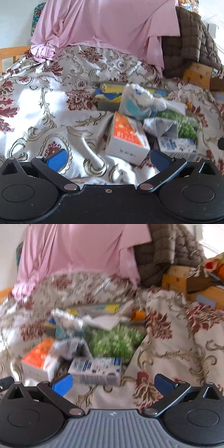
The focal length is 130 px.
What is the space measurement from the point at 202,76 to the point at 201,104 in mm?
297

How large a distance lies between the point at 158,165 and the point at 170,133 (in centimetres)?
20.1

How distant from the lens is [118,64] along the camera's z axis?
2.408 feet

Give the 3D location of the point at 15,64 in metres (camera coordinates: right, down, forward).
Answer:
(-0.484, -0.246, 0.480)

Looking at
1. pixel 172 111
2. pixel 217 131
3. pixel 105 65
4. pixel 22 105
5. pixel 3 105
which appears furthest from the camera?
pixel 105 65

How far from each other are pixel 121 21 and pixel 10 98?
1.124 meters

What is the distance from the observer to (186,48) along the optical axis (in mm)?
691

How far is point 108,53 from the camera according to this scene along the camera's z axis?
2.579 ft

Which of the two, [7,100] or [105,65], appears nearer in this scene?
[7,100]

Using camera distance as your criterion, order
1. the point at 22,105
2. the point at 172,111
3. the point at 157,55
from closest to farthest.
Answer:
the point at 22,105
the point at 172,111
the point at 157,55

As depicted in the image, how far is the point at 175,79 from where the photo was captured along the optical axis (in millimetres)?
791

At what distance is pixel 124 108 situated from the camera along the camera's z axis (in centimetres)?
35.3

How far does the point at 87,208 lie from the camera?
0.043 meters

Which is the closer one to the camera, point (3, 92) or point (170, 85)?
point (3, 92)

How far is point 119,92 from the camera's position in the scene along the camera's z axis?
23.60 inches

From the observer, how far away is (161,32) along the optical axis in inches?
30.95

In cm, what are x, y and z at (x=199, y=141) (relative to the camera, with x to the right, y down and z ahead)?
(24.6, 7.7, 29.2)

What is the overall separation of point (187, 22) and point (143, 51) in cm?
46.7

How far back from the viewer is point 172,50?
81.4 cm

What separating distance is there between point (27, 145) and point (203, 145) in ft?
1.377

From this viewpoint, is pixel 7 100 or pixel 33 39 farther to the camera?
pixel 33 39

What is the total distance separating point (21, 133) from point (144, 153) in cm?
24.7

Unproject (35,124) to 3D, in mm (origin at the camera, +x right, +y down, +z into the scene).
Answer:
(-175, 27, 257)
